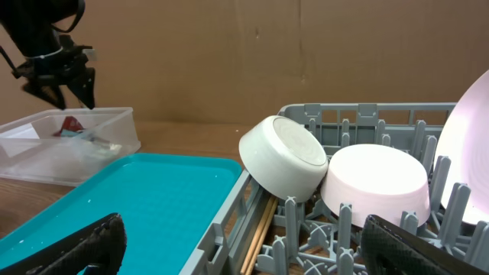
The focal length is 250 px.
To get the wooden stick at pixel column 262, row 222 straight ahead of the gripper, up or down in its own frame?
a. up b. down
b
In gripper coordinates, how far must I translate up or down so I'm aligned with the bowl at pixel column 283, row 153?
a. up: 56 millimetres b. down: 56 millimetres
b
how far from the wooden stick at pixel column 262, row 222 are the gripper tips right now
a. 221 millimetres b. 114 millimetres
a
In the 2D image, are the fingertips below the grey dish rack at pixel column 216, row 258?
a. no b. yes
a
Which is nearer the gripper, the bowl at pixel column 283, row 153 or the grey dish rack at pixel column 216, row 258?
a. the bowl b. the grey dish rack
b
